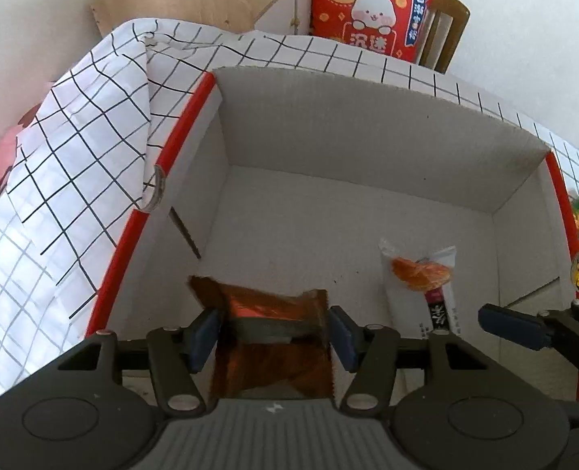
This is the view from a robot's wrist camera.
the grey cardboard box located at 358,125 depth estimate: 0.212m
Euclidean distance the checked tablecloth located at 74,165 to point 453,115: 0.360m
